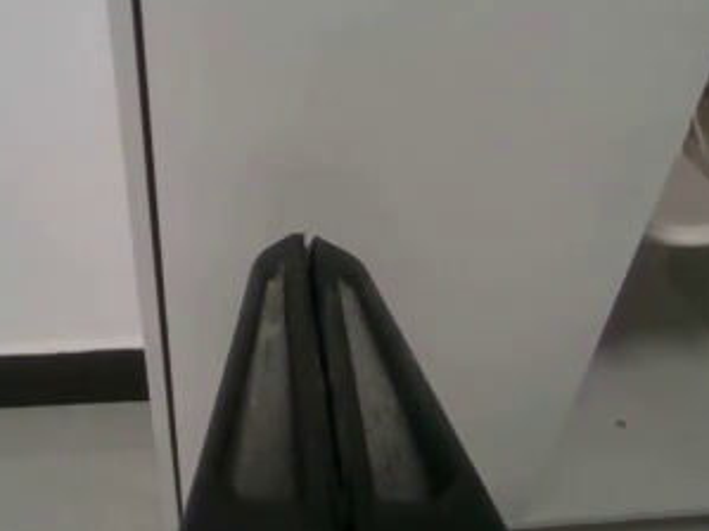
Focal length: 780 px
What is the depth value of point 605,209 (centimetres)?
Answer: 43.5 cm
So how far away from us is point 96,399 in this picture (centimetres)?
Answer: 84.5 cm
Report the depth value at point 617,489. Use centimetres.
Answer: 68.1 cm
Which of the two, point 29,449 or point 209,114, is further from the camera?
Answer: point 29,449
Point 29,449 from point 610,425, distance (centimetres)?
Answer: 58.1 cm
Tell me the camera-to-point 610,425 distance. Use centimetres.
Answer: 73.0 cm
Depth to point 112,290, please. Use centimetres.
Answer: 77.9 cm
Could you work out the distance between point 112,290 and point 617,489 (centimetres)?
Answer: 50.3 cm
